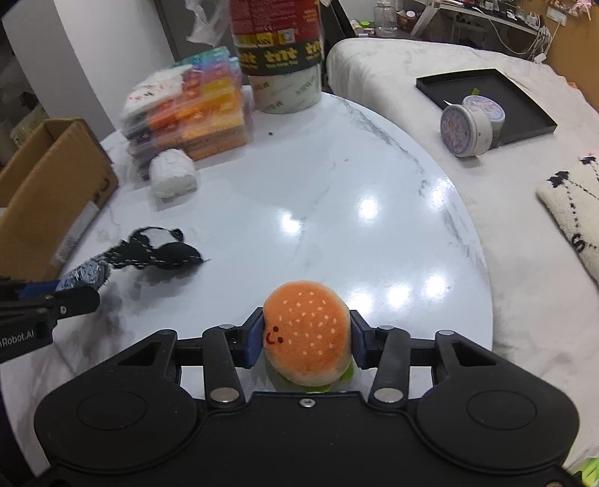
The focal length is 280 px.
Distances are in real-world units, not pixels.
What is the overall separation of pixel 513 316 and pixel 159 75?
0.666 m

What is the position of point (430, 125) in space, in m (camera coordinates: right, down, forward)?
(0.336, -0.331, 0.657)

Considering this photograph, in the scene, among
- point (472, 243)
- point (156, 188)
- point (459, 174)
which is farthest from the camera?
point (459, 174)

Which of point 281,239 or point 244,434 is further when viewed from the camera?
point 281,239

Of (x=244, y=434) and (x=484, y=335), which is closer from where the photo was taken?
(x=244, y=434)

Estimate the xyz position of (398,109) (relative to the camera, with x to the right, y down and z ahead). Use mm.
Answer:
(261, -394, 703)

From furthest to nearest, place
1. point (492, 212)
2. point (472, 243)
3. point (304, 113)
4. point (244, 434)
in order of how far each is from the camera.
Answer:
point (492, 212), point (304, 113), point (472, 243), point (244, 434)

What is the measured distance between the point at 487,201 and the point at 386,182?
43.8cm

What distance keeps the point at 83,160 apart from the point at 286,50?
232 millimetres

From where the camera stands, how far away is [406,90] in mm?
751

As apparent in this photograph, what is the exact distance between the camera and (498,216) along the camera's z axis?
492 millimetres

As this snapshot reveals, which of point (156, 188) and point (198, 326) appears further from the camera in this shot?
point (156, 188)

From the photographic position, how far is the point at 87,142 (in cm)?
19.9

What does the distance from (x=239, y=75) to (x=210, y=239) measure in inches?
7.65

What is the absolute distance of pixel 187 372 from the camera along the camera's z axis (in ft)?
0.518

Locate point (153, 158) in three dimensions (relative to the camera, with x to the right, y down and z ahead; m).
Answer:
(-0.158, -0.091, 0.246)

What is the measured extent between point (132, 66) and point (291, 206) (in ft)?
4.101

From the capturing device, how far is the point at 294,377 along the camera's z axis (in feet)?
0.380

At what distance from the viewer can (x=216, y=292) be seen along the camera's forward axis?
190mm

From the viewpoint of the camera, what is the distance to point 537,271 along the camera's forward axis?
0.417m

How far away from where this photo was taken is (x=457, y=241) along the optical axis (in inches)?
7.57

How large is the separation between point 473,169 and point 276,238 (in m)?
0.583

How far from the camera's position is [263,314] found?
131 millimetres
